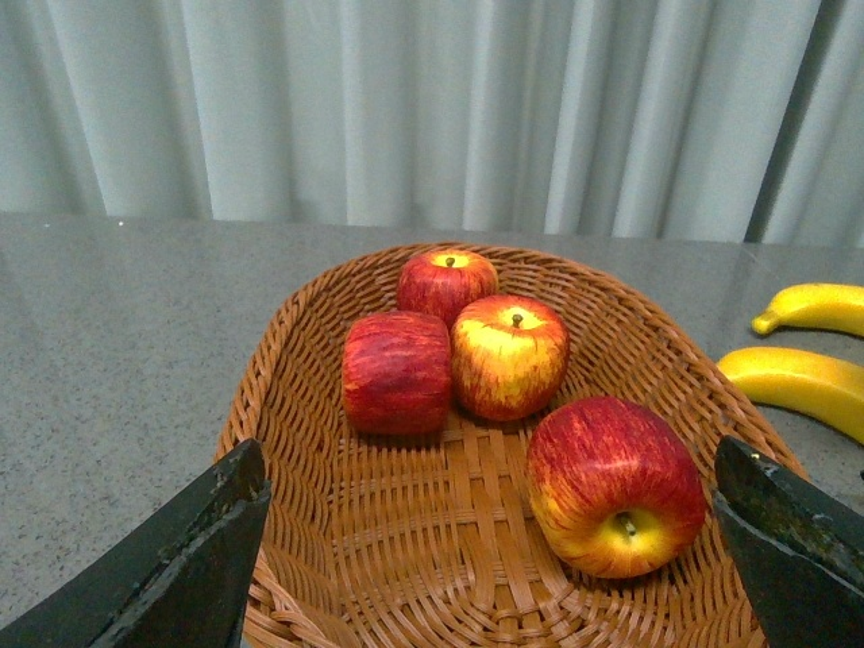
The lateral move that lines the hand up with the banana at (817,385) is 241 mm right.
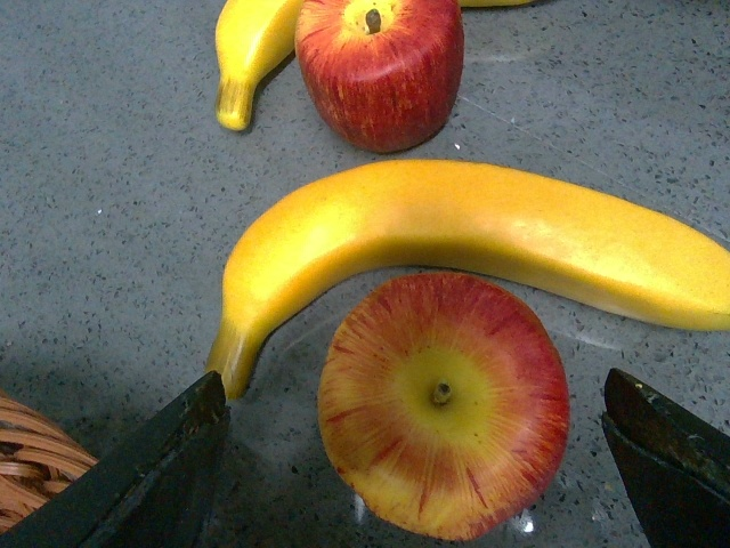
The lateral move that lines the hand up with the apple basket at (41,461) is 90 mm left.
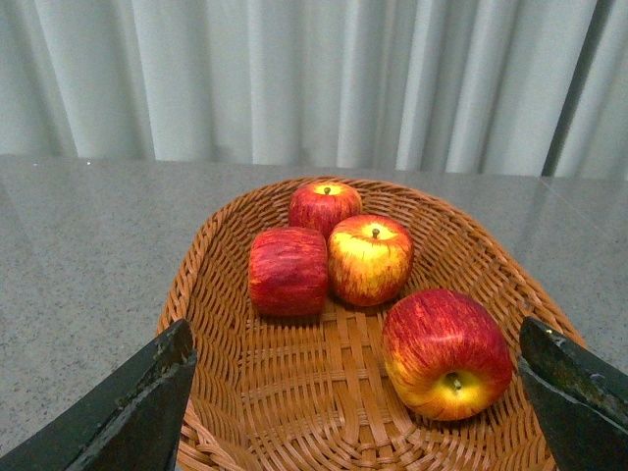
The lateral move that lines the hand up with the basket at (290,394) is 23 mm left.
